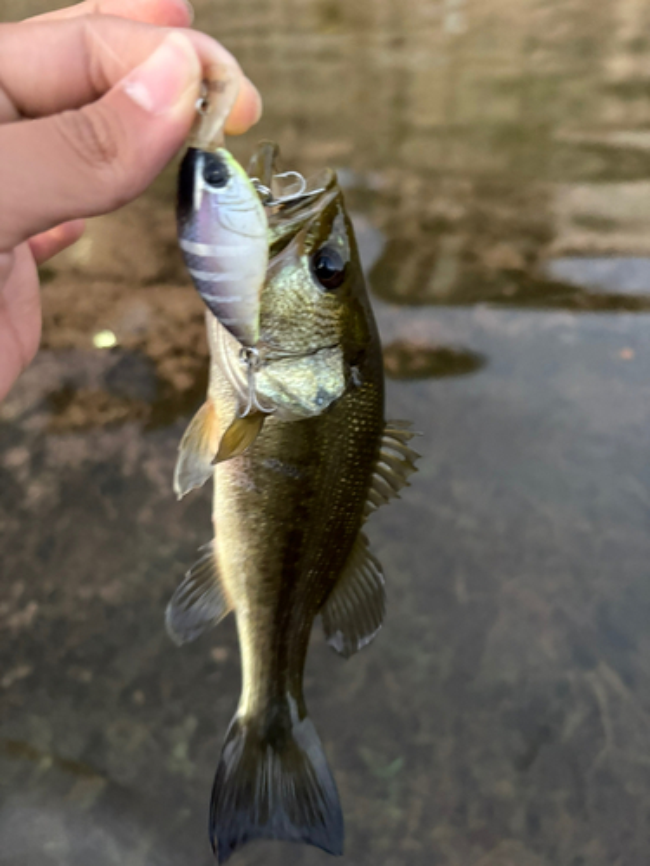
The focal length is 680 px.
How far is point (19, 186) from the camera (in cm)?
15.0
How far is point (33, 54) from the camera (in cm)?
17.3
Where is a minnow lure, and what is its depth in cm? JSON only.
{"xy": [222, 215], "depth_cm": 13.7}
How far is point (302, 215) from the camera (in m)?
0.173
